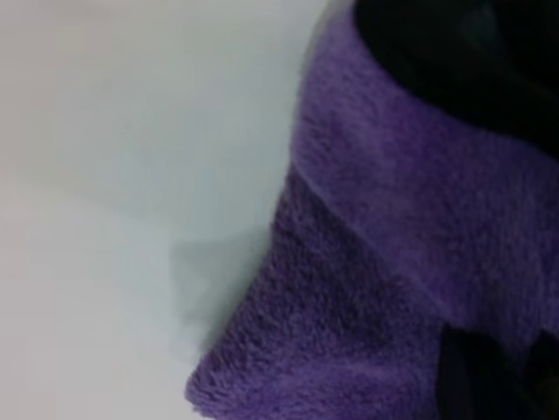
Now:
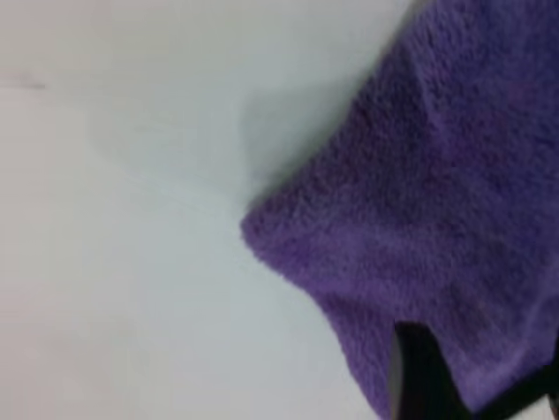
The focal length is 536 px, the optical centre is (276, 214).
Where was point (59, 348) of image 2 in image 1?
out of view
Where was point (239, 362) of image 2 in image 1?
out of view
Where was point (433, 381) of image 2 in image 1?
on the gripper
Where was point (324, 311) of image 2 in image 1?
out of view
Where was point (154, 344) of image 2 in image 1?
out of view
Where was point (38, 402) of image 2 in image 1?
out of view
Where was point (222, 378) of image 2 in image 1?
out of view
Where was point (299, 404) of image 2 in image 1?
out of view
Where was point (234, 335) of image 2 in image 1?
out of view
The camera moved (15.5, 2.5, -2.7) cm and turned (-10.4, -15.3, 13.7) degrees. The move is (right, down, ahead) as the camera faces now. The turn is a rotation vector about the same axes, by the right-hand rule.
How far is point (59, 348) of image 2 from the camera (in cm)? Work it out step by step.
In image 1: out of view, so can't triangulate
Depth ≈ 23.3 cm
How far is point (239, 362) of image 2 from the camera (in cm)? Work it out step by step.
In image 1: out of view, so can't triangulate
Depth ≈ 22.6 cm
